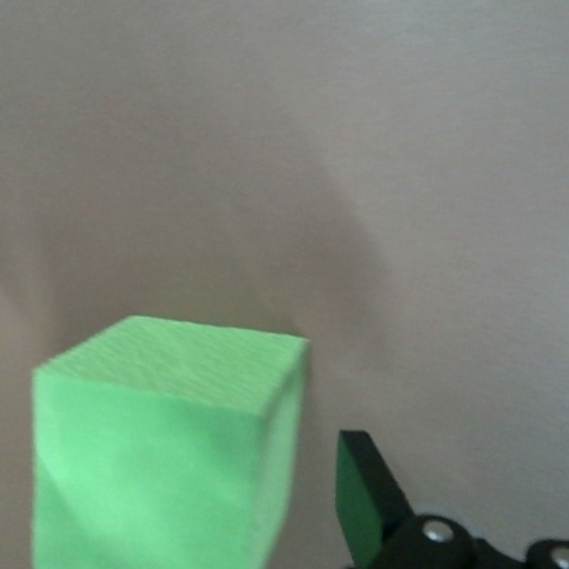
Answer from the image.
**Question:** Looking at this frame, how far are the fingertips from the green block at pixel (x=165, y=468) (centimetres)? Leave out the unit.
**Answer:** 1.7

